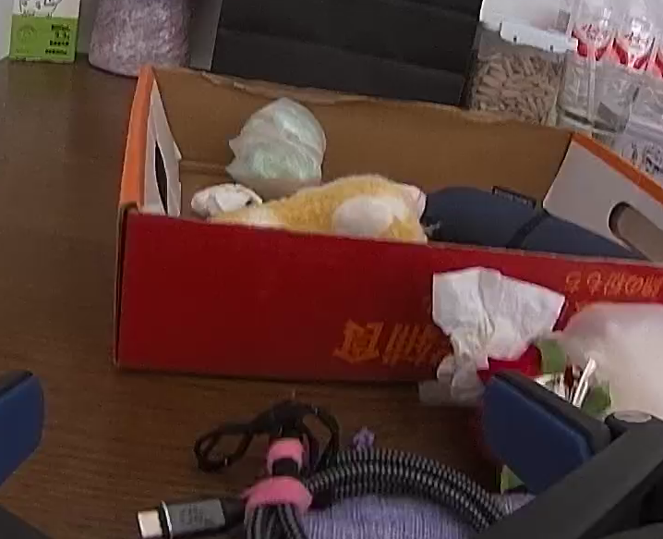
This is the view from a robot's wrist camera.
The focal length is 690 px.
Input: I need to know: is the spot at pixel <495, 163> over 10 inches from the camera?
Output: yes
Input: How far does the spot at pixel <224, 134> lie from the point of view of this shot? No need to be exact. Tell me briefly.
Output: Estimated at 18 inches.
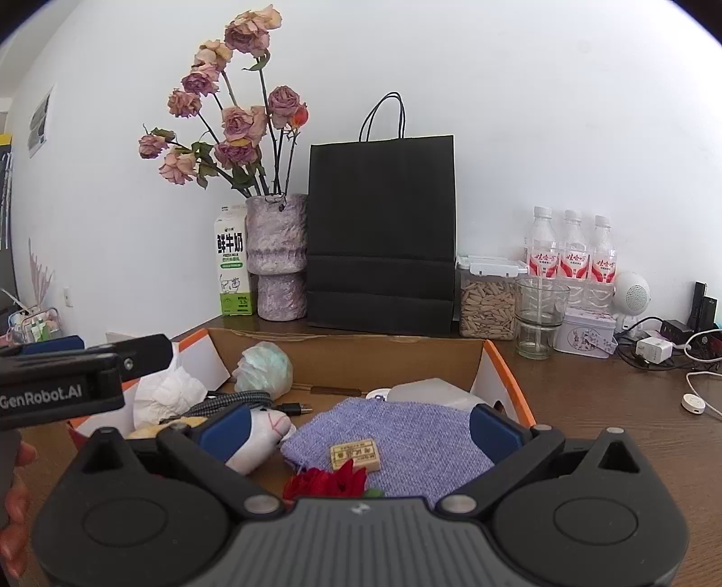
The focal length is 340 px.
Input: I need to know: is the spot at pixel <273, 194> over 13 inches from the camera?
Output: yes
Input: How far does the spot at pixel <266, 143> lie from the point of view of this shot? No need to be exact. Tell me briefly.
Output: Estimated at 22 inches.
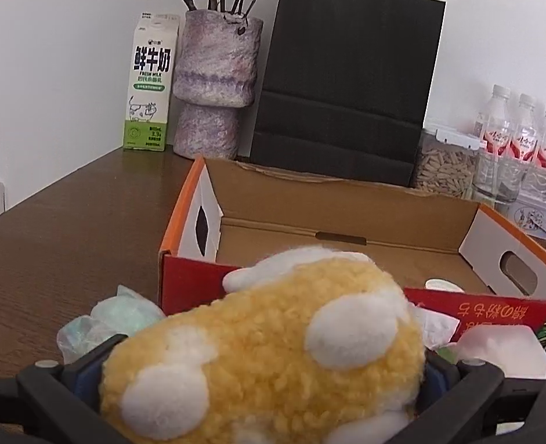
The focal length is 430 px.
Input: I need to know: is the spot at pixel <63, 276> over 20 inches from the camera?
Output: no
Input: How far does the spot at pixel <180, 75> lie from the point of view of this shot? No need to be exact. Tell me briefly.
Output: Estimated at 26 inches.
